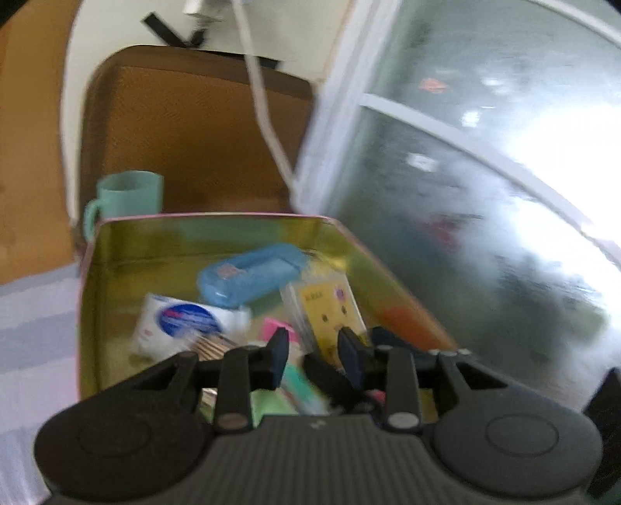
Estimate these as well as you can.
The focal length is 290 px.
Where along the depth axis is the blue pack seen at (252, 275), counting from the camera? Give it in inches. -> It's about 12.0 inches away.
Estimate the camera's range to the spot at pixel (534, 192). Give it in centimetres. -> Estimated at 27.1 centimetres.
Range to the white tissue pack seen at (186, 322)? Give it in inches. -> About 9.5 inches from the camera.
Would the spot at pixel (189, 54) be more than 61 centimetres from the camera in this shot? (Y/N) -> N.
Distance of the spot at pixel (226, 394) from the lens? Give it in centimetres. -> Roughly 7.2 centimetres.
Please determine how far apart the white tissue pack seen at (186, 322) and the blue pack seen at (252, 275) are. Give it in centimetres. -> About 9.1 centimetres.
